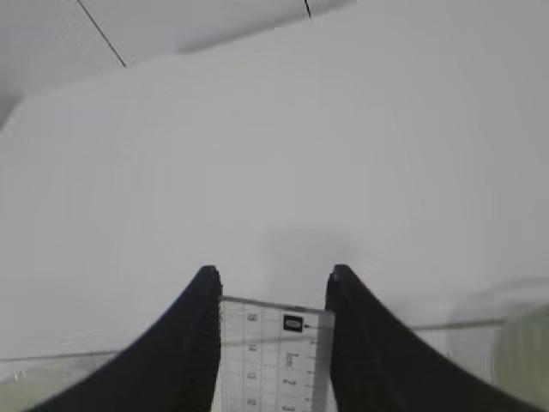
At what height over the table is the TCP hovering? approx. 276 millimeters
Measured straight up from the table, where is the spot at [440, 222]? approx. 0 millimeters
